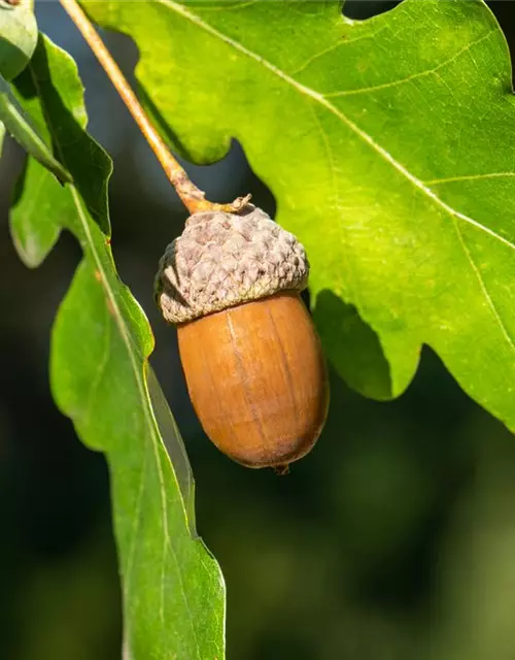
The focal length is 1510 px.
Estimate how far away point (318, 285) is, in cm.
19.3
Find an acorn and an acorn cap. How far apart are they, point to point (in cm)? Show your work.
Acorn: pixel (246, 336), depth ≈ 16.8 cm
Acorn cap: pixel (227, 264), depth ≈ 17.0 cm
Difference in the image plane ≈ 0.8 cm
Depth difference = 17.0 − 16.8 = 0.2 cm
Distance = √(difference in the image plane² + depth difference²) = √(0.8² + 0.2²) = 0.8 cm
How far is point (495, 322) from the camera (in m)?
0.18
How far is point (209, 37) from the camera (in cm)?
18.5
